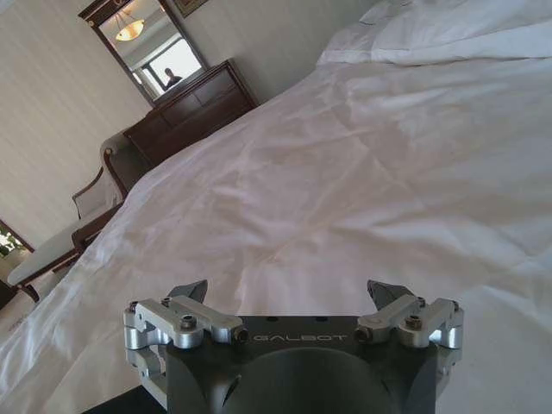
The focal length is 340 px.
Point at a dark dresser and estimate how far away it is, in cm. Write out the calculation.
Position in the image: (217, 98)
Edges: (136, 147), (242, 82)
Size in pixels = √((242 − 136)² + (147 − 82)²) = 124 px
Real size ≈ 115.1 cm
Distance = focal length × real size / size in pixels = 340 × 115.1 / 124 = 315.6 cm
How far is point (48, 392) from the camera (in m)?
0.46
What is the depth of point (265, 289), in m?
0.38
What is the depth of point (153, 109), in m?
3.04
